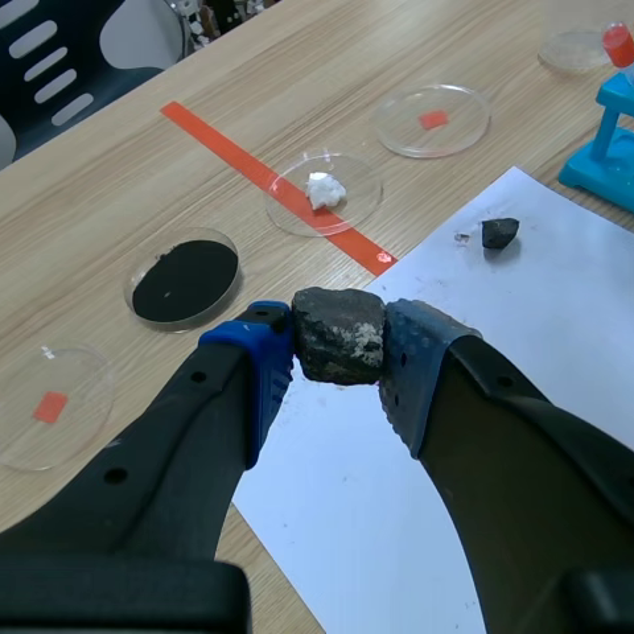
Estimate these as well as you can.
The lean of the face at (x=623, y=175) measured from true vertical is 86°.
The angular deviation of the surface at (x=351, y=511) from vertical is 90°.
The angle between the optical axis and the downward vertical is 36°.
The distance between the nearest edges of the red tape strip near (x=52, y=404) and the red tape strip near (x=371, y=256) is 211 mm.
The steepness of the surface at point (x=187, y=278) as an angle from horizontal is 3°.
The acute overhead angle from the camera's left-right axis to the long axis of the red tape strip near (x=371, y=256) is 51°.
